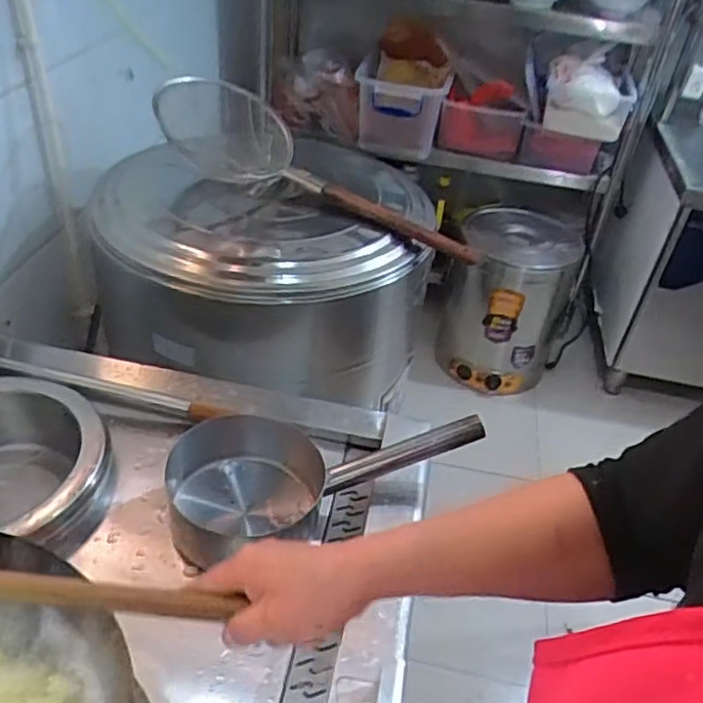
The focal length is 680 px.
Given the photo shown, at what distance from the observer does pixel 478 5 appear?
1.604 meters

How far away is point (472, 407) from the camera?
1913mm

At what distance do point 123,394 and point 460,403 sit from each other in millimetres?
1160

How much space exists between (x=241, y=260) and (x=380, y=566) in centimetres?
63.2

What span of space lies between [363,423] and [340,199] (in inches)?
16.10

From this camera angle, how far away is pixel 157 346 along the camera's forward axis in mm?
1044

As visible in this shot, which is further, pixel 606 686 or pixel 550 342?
pixel 550 342

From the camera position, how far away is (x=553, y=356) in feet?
6.743

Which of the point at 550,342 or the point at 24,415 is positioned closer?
the point at 24,415

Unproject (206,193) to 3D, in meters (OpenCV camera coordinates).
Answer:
(-0.240, -0.262, 1.121)

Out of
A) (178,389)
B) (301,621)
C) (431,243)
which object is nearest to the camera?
(301,621)

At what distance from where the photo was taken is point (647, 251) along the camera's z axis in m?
2.011

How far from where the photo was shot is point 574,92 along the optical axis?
1.678 m

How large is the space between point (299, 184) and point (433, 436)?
0.529m

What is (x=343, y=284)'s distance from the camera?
40.20 inches

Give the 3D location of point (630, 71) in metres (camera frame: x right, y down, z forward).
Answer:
(0.707, -0.710, 1.714)

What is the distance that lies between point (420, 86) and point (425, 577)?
1.530m

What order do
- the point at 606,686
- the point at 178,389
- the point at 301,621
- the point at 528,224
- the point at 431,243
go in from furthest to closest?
the point at 528,224 → the point at 431,243 → the point at 178,389 → the point at 301,621 → the point at 606,686

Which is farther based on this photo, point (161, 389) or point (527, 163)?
point (527, 163)

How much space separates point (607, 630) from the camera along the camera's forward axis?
30.9 cm

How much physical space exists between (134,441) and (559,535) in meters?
0.589

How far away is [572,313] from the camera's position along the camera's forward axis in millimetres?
2016

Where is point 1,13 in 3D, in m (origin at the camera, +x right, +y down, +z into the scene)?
(-0.537, -0.518, 1.039)
